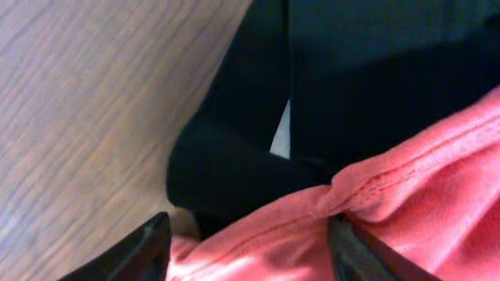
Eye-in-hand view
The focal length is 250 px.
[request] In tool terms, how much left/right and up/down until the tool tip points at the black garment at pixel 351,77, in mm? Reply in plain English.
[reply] Just 46 millimetres to the right and 50 millimetres up.
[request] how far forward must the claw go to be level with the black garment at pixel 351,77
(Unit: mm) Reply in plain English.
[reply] Approx. 40 millimetres.
